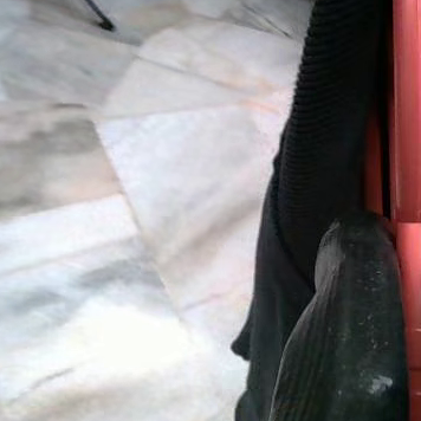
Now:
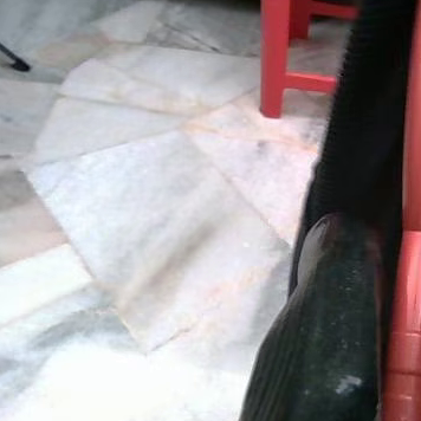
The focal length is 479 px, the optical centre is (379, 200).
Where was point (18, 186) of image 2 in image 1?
[86, 134]
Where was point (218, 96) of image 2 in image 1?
[281, 78]
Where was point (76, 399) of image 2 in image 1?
[107, 341]
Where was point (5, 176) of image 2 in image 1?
[76, 124]
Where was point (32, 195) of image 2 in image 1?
[97, 145]
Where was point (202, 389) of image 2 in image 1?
[224, 355]
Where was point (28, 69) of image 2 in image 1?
[113, 29]
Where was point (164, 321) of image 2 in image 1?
[199, 283]
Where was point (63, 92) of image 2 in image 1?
[140, 55]
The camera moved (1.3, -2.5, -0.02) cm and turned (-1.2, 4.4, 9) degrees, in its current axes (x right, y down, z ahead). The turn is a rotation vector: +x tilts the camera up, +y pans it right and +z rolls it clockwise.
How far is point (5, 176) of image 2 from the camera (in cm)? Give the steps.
Same point in image 1: (76, 124)
Lens distortion: too large to triangulate
Depth ≈ 95.0 cm
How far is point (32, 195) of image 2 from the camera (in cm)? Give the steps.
Same point in image 1: (97, 145)
Lens distortion: small
Corrected for the turn = (97, 145) rotated by (1.2, -4.4, -9) degrees = (38, 182)
Disparity in y = 182 - 195 = -13 px
Pixels from centre = 182 - 200 = -18 px
Depth = (focal length * move down - pixels from centre * move ahead) / disparity = (479 * (-2.5) - (-18) * (-0.02)) / (-13) = (-1197.5 - 0.36) / (-13) = -1197.86 / (-13) = 92.1 cm
